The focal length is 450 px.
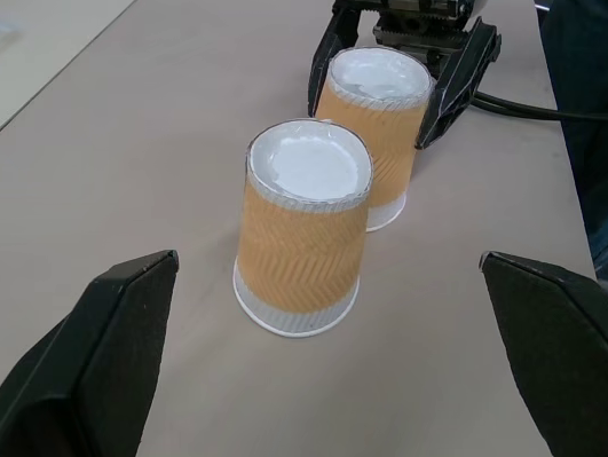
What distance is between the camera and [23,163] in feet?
0.945

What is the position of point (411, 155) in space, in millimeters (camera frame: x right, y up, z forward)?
(60, 41, 254)

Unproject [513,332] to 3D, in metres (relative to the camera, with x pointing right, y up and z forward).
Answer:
(0.042, -0.021, 0.092)

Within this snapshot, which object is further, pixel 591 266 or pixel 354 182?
pixel 591 266

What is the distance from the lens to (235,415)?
0.660 ft

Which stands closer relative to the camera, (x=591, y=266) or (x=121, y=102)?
(x=591, y=266)

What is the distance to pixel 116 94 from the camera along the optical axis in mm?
339

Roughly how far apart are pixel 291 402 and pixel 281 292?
0.051 meters

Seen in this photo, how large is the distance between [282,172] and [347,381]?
0.342 ft

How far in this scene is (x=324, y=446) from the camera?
0.195m

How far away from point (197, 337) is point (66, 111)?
208 millimetres

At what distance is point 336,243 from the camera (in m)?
0.197

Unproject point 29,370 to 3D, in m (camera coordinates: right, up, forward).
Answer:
(-0.038, -0.019, 0.060)

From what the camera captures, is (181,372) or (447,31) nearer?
(181,372)

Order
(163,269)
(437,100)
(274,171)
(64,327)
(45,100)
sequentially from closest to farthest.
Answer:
(64,327) < (163,269) < (274,171) < (437,100) < (45,100)

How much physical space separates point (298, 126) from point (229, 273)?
91 mm

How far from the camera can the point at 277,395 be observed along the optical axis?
0.208m

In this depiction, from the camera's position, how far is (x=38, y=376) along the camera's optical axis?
0.192 feet

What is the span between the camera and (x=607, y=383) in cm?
6.5

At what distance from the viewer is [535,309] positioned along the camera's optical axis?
0.083 metres

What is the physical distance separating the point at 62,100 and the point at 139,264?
0.990 ft

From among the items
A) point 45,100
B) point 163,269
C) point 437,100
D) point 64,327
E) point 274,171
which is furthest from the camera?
point 45,100

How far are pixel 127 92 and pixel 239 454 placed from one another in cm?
27.3
